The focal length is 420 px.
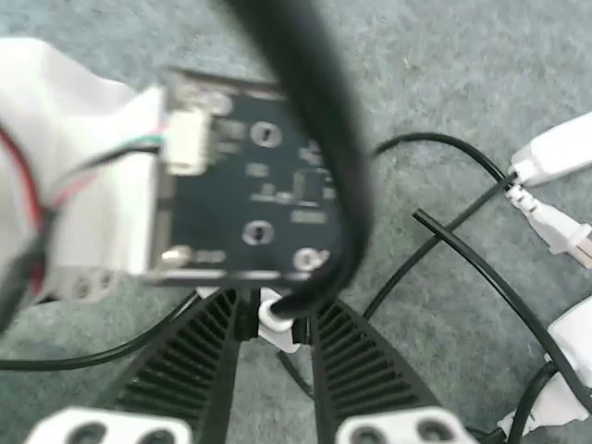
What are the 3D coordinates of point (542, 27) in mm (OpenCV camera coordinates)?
(136, -112, 239)

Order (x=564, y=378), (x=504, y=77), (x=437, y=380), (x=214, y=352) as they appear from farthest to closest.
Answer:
(x=504, y=77) > (x=437, y=380) > (x=564, y=378) > (x=214, y=352)

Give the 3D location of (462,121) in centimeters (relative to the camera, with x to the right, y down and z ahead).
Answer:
(8.5, -5.5, 22.7)

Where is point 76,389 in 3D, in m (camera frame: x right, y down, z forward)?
(-0.108, 0.079, 0.197)

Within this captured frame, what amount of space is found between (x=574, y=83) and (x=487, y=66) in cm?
5.0

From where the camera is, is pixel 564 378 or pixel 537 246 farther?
pixel 537 246

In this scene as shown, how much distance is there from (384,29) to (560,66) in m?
0.101

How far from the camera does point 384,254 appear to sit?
0.212 m

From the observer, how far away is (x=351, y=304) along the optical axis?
207 millimetres

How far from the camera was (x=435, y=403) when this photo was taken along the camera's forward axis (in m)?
0.082

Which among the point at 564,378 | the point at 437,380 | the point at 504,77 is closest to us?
the point at 564,378

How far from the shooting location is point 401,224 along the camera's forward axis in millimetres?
215

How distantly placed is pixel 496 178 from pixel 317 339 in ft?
0.526

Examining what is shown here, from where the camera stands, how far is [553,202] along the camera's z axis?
22.0cm

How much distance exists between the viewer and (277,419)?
0.198m

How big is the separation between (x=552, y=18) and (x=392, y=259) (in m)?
0.171

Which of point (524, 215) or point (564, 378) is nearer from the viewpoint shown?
point (564, 378)

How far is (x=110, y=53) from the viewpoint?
23.0 cm

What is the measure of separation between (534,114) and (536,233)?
66 millimetres

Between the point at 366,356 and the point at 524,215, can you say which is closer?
the point at 366,356

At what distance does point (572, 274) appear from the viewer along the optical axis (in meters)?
0.213

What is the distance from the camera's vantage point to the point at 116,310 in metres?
0.204

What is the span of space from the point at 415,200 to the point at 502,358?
0.289 ft
